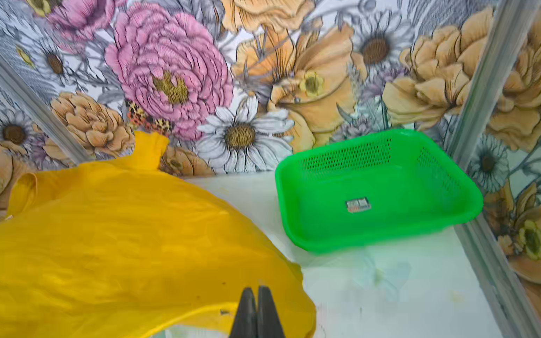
[request] Camera-to-pixel (330,8) range?
[reply] Roughly 46.4 centimeters.
[request] Estimate the real-world distance between pixel (330,8) and pixel (466,154).
[reply] That's roughly 46.9 centimeters.
[request] Depth check: which is nearer the camera, pixel (466,154) or pixel (520,305)?
[reply] Pixel (520,305) is closer.
[request] Work out how far pixel (264,192) is from the camera's viewpoint.
[reply] That's 70.2 centimeters.
[request] I'd like the distance from the camera to pixel (487,73).
[reply] 48.7 centimeters from the camera.
[request] Depth estimate for pixel (314,66), please.
[reply] About 54.1 centimeters from the camera.
